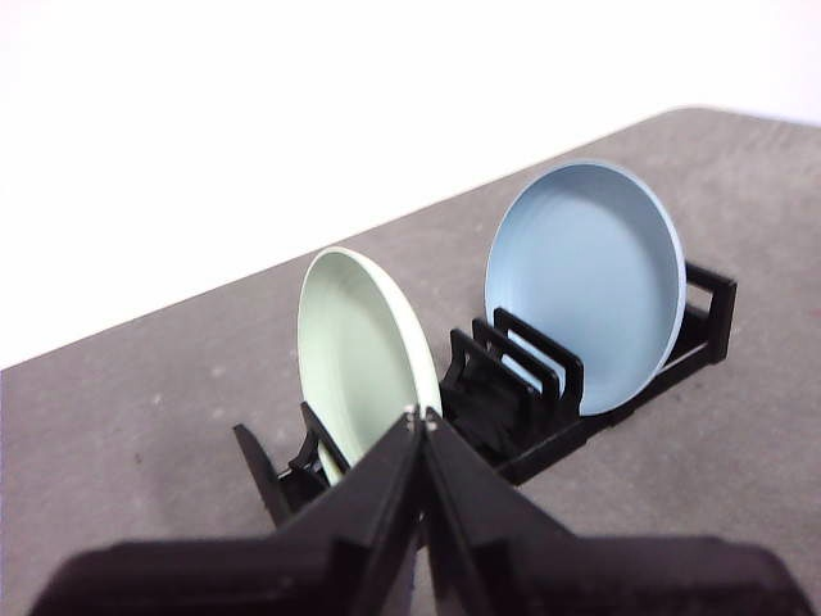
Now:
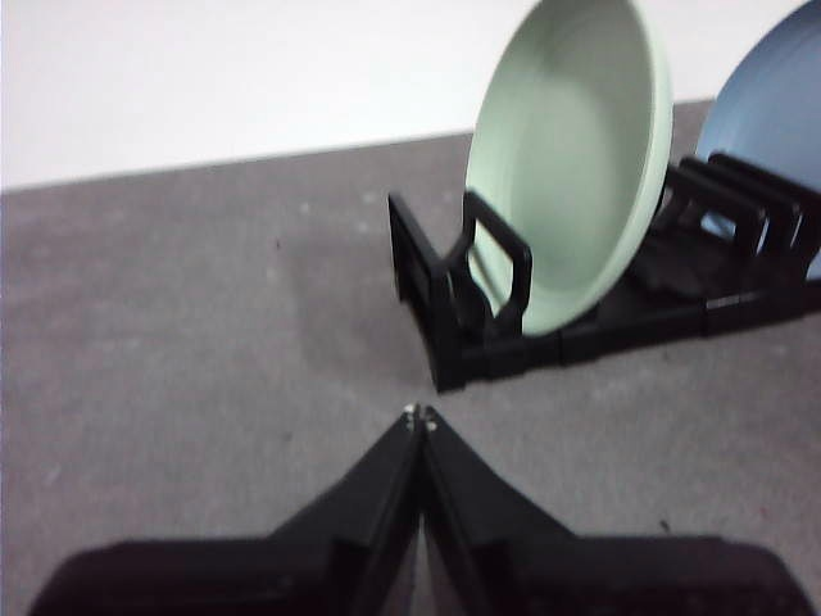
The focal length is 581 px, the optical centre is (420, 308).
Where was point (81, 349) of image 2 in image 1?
out of view
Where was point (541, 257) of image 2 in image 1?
hidden
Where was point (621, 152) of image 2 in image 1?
[411, 388]
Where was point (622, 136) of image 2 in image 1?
[409, 376]
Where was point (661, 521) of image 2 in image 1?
out of view
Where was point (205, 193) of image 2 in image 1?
[51, 399]
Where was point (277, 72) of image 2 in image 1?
[99, 253]
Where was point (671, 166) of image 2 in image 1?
[464, 334]
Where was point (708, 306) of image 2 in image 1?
[514, 462]
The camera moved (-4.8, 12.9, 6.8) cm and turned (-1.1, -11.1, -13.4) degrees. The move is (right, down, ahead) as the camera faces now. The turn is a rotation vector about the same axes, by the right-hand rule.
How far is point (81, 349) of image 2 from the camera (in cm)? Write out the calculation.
Same point in image 1: out of view, so can't triangulate
Depth ≈ 38.0 cm
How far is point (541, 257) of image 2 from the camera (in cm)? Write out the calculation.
Same point in image 1: hidden, so can't triangulate
Depth ≈ 36.0 cm
